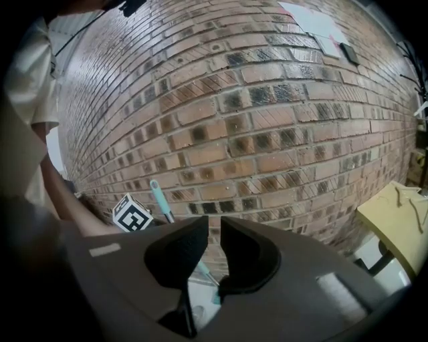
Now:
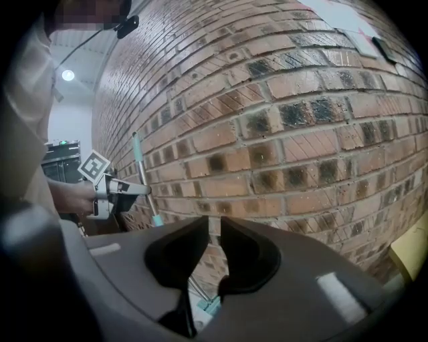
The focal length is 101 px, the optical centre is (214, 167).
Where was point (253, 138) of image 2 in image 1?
[228, 112]
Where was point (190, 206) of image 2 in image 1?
[175, 178]
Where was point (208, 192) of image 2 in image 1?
[191, 161]
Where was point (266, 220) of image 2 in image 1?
[243, 180]
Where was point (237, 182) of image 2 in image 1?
[216, 149]
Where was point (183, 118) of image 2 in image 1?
[168, 96]
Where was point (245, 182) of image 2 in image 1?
[223, 147]
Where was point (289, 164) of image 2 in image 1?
[256, 131]
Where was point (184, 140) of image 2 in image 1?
[169, 115]
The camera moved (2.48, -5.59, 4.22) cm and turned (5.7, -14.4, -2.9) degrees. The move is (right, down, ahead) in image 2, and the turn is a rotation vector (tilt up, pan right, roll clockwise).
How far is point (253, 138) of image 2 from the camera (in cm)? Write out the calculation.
Match in image 1: (228, 112)
Lens distortion: too large to triangulate
Depth ≈ 19.0 cm
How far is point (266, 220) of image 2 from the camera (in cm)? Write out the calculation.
Match in image 1: (243, 180)
Lens distortion: too large to triangulate
Depth ≈ 20.5 cm
